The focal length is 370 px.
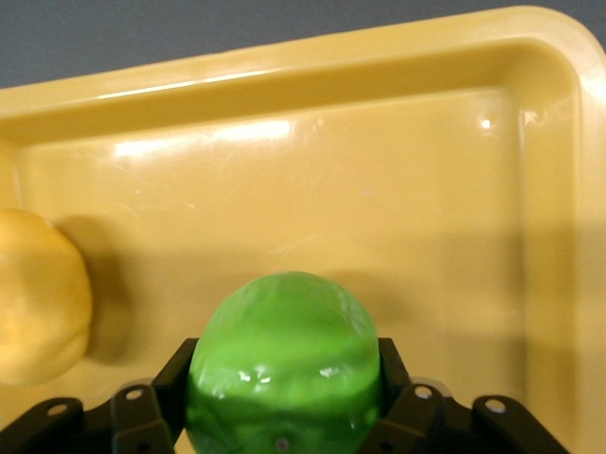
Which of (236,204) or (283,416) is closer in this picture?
(283,416)

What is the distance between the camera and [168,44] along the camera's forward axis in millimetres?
200

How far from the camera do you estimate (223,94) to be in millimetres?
174

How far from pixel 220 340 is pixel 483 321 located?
0.138 metres

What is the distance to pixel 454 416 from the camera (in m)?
0.104

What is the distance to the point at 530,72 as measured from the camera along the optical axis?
15.6cm

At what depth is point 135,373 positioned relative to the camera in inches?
8.94

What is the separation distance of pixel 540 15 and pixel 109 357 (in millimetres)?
285

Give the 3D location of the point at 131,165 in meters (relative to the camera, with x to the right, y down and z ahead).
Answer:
(-0.100, -0.036, 0.209)

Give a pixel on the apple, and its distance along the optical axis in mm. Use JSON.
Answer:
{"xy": [285, 365], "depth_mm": 115}

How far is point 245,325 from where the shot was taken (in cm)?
12.2

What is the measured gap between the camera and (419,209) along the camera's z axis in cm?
18.7

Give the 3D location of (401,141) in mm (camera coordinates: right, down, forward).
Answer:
(48, -44, 184)

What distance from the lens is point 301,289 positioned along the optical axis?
0.449 feet

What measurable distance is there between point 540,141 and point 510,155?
14 mm

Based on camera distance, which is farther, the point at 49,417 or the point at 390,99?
the point at 390,99

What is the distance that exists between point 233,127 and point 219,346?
12.1cm

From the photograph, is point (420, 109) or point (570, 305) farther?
point (420, 109)
